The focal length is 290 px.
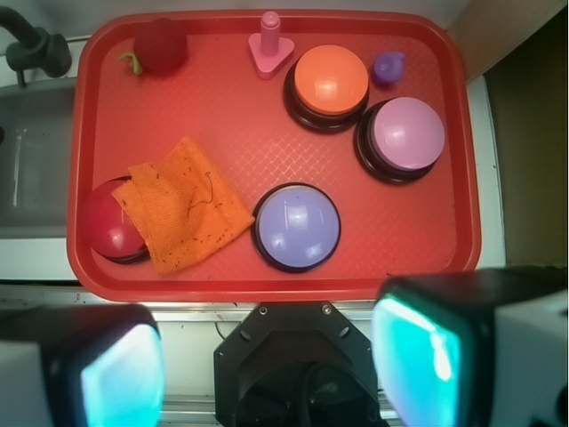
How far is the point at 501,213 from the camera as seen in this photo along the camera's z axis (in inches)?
12.87

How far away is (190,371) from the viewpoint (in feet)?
0.997

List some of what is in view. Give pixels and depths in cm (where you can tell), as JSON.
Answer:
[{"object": "orange button", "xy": [329, 79], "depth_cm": 28.9}, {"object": "pink screw toy", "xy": [268, 45]}, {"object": "orange cloth", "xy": [188, 214]}, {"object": "red strawberry toy", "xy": [161, 45]}, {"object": "red tray", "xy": [268, 143], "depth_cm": 32.0}, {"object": "lilac-pink button", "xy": [408, 132], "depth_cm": 28.6}]

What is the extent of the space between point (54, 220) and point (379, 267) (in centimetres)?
36.1

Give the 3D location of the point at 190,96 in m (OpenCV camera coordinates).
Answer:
(-0.089, -0.135, 0.323)

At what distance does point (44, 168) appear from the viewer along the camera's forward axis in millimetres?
321

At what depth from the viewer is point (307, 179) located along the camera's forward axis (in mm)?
316

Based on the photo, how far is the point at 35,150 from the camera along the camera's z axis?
32.3 cm

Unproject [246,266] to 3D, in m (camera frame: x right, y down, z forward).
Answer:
(-0.024, 0.050, 0.304)

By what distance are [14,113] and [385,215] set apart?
0.453 m

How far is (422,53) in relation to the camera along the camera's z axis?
1.091ft

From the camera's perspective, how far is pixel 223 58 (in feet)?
1.072

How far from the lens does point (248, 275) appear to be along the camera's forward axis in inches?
11.96

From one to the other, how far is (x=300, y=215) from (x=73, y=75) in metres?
0.318

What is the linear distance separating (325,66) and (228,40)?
12.1cm
